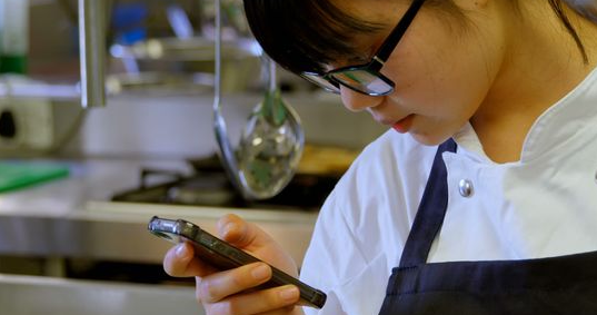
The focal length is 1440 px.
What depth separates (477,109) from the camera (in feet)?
3.89

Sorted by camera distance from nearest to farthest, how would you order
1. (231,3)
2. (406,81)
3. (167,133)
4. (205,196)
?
1. (406,81)
2. (205,196)
3. (167,133)
4. (231,3)

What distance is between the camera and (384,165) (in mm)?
1267

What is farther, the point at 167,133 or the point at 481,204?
the point at 167,133

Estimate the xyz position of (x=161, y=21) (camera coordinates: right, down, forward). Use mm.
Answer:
(-466, -462, 4954)

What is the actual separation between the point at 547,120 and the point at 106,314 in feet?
2.98

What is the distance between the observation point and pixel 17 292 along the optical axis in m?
1.96

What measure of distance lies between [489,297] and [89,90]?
60cm

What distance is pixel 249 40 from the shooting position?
12.1 ft

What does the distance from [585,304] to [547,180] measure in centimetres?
11

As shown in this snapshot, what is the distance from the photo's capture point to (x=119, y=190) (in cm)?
267

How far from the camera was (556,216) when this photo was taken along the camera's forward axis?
1.15 meters

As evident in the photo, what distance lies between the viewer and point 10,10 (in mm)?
3249

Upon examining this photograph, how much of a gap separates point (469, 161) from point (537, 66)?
97 mm

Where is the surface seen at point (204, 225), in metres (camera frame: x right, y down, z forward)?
(-0.16, 0.11, 2.38)

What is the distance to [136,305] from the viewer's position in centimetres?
189

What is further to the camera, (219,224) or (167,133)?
(167,133)

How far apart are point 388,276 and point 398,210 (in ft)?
0.19

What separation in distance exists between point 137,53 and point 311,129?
149 centimetres

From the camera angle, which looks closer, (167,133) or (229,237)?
(229,237)

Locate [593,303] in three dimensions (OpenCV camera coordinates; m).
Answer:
(0.23, 0.11, 1.11)

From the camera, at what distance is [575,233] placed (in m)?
1.15

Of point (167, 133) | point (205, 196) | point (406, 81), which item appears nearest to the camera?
point (406, 81)
